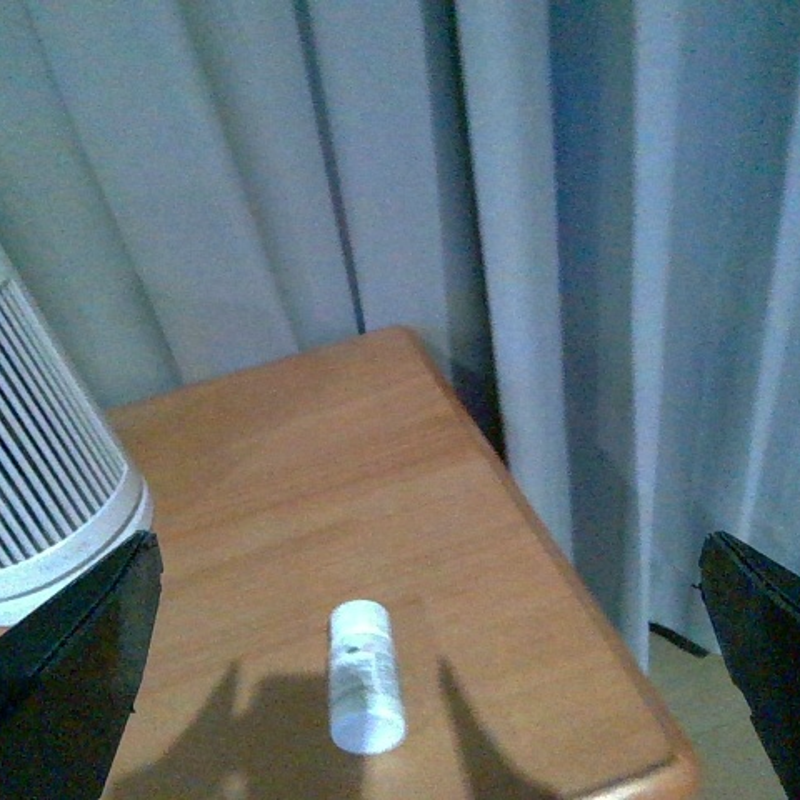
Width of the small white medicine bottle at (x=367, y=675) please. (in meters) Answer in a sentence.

Measured across, the small white medicine bottle at (x=367, y=675) comes to 0.028 m.

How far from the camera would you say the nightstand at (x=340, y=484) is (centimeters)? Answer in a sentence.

The distance between the lens and the nightstand at (x=340, y=484) is 40.2 cm.

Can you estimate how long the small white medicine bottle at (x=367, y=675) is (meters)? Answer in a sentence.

The longest side of the small white medicine bottle at (x=367, y=675) is approximately 0.064 m.

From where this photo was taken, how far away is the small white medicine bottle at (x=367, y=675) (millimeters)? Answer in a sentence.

The camera is separated from the small white medicine bottle at (x=367, y=675) by 259 mm.

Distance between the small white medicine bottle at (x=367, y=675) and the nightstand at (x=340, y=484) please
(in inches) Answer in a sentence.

The direct distance between the small white medicine bottle at (x=367, y=675) and the nightstand at (x=340, y=484) works out to 6.1 in.

